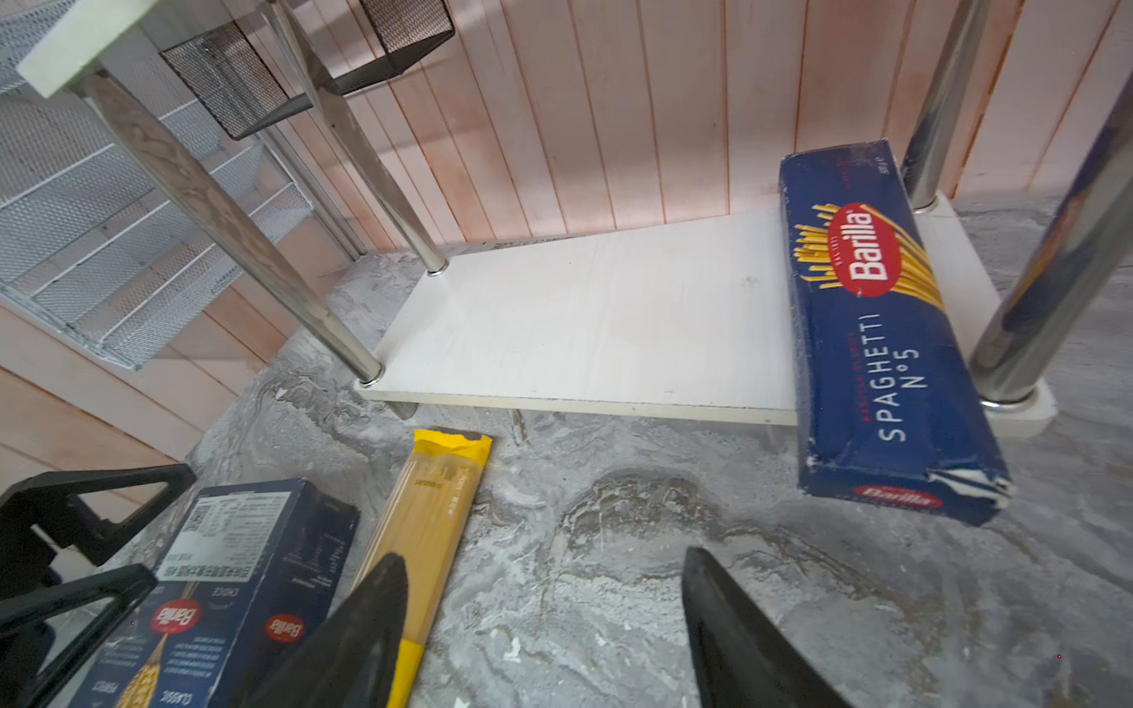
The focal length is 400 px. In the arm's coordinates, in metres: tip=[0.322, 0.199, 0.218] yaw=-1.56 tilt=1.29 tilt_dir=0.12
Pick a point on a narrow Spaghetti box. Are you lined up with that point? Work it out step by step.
Narrow Spaghetti box: at (883, 343)
Going straight down, the gripper lands at: (664, 693)
Error right in the picture ≈ 0.150 m
Error up in the picture ≈ 0.107 m
Picture right, in the arm's axes = (cos(yaw), sin(yaw)) = (cos(-1.56), sin(-1.56)) = (0.011, -1.000)
Picture up, in the arm's axes = (-sin(yaw), cos(yaw)) = (1.000, 0.011)
Move = error right × picture right + error up × picture up = 0.150 × (0.011, -1.000) + 0.107 × (1.000, 0.011) = (0.109, -0.149) m
New position = tip + move = (0.322, 0.199) + (0.109, -0.149) = (0.431, 0.050) m
Length of the move = √(0.109² + (-0.149)²) = 0.185 m
Lined up (within 0.02 m)? 0.185 ≥ 0.02, so no
